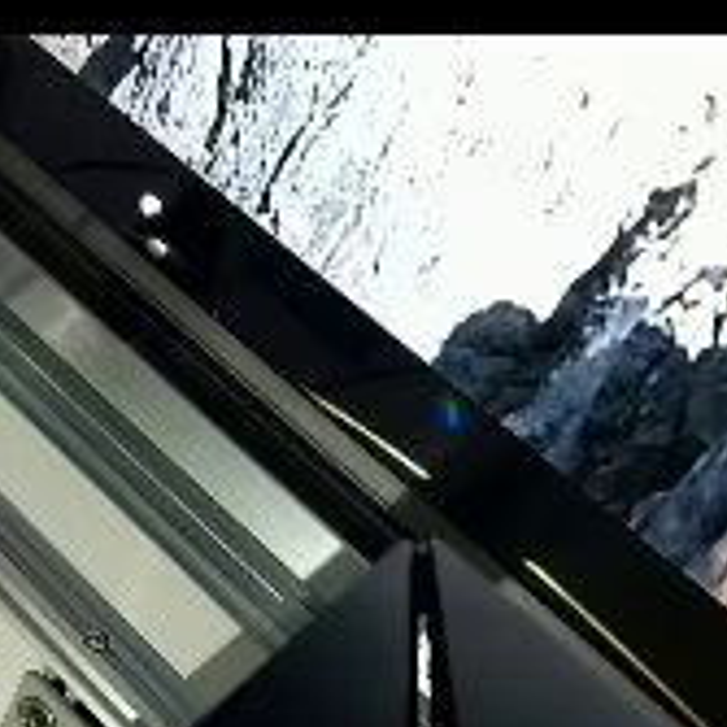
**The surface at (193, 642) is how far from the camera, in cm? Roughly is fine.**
33 cm.

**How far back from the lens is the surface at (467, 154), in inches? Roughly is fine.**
10 in.

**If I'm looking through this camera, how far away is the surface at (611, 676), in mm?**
270 mm.

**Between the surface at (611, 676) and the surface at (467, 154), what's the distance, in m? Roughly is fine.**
0.14 m.

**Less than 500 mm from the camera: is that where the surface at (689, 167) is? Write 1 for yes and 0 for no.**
1

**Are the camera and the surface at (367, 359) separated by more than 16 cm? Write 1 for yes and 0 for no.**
1

